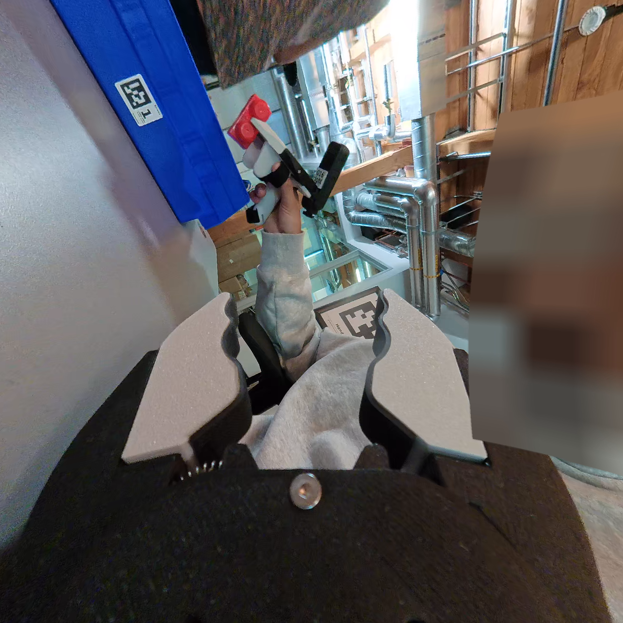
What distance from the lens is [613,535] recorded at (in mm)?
191

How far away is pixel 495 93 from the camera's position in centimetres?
246.9

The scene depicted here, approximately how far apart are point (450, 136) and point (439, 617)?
384.1 cm

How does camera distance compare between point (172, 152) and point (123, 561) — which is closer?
point (123, 561)

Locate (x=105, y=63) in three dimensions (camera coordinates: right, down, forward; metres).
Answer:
(-0.215, -0.258, 0.274)

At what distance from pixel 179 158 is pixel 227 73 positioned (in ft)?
2.04

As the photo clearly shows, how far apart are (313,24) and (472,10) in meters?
2.83

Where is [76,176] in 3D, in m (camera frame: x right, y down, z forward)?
(-0.140, -0.081, 0.157)

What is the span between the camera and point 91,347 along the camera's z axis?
10.9cm

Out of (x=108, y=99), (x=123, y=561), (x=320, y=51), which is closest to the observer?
(x=123, y=561)

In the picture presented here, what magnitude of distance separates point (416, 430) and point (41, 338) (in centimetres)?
12.1

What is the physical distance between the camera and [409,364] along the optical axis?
3.26 inches

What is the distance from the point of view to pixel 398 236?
400.5cm

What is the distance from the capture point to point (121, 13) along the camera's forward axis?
0.848ft

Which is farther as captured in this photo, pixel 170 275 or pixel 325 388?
pixel 325 388

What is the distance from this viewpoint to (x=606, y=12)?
1549 mm

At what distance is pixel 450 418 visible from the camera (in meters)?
0.07

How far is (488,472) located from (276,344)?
0.43m

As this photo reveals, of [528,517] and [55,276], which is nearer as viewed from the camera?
[528,517]

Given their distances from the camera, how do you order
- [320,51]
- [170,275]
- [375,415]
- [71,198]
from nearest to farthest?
[375,415]
[71,198]
[170,275]
[320,51]

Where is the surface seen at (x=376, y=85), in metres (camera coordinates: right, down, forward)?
(0.923, -3.167, 3.707)

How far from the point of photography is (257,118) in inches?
14.69

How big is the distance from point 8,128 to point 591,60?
123.96 inches
